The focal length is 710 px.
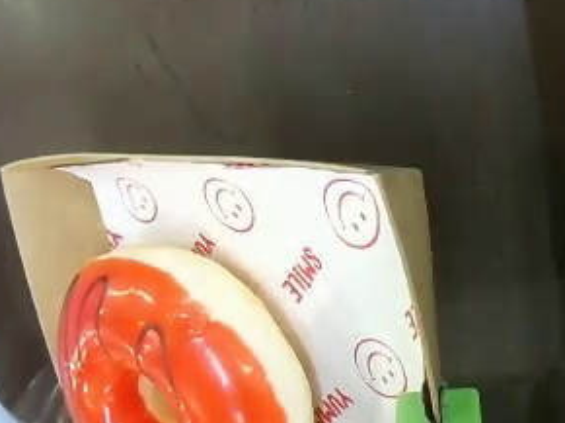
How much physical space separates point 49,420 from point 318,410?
0.200 metres

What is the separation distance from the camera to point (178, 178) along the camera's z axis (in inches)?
7.37

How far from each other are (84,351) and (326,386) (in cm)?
6.9

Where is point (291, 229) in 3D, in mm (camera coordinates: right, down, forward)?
(2, 4, 168)

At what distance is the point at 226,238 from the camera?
18.2cm

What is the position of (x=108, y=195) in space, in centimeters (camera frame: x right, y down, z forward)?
(-5.2, -0.5, 20.7)

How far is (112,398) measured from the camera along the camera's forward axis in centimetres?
19.1

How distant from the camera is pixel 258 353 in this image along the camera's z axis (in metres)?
0.168

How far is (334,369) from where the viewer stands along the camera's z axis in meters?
0.172

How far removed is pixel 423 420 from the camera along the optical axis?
0.133 metres

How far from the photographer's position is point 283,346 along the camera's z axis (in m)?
0.173

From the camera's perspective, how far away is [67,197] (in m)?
0.213

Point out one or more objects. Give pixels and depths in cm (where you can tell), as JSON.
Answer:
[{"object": "cardboard tray", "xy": [357, 170]}, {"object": "red-glazed donut", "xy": [186, 386], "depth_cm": 17.0}]
